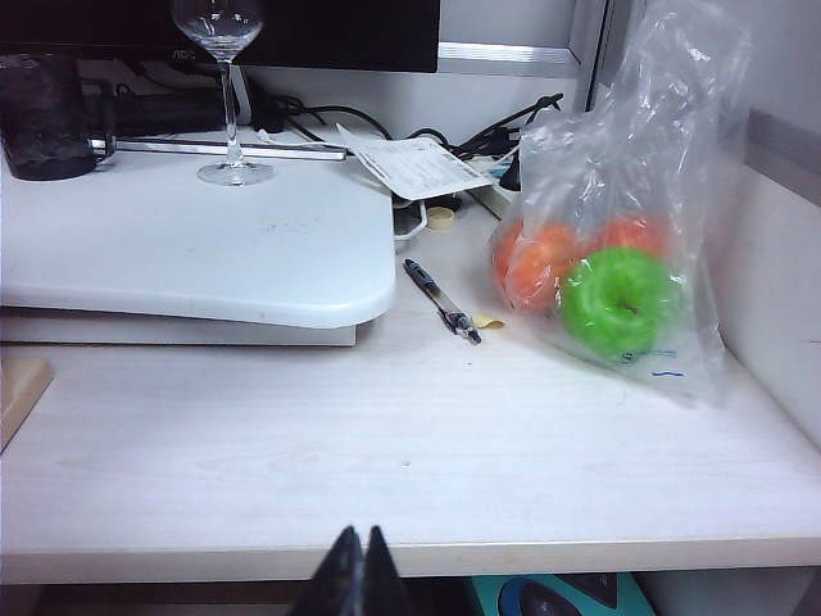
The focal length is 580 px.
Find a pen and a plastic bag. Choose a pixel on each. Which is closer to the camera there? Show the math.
Pen: pixel (443, 299), depth: about 49.3 cm
Plastic bag: pixel (629, 193), depth: about 40.3 cm
Comparison: 40.3 < 49.3
Closer: plastic bag
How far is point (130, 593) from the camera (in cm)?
28.8
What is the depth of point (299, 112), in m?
0.730
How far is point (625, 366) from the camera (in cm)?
40.8
